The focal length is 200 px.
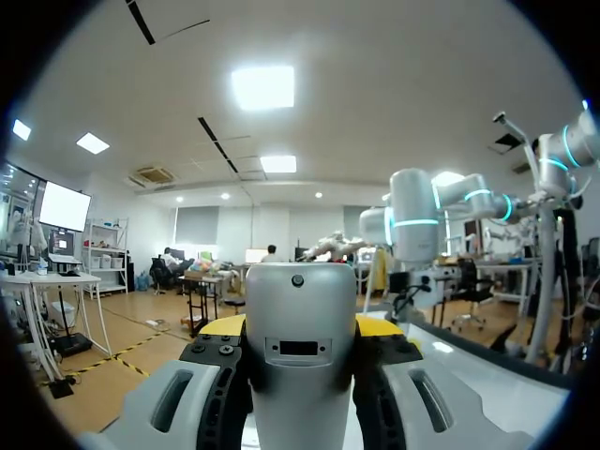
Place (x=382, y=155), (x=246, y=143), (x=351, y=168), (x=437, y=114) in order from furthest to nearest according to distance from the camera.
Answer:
(x=351, y=168) > (x=382, y=155) > (x=246, y=143) > (x=437, y=114)

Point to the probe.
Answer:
[300, 360]

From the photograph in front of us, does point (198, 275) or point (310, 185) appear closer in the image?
point (198, 275)

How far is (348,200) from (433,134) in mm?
3099

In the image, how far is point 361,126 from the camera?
7.502 ft

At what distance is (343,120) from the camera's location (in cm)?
219.5

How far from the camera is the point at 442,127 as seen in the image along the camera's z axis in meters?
1.960

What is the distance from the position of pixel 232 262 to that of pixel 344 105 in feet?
13.992

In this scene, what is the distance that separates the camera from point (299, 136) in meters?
2.577

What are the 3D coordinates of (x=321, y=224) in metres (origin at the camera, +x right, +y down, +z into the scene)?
(0.419, -0.194, 5.124)

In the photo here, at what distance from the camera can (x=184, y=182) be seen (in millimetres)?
3829

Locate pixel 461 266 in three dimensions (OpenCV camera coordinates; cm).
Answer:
(222.9, 49.3, 214.5)

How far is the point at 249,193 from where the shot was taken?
452.8 centimetres

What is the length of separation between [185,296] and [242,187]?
280.7cm

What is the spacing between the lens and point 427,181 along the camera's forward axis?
0.342m

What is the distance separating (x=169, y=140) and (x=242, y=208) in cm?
294.0

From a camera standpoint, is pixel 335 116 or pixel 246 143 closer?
pixel 335 116

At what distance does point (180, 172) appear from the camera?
10.880 feet
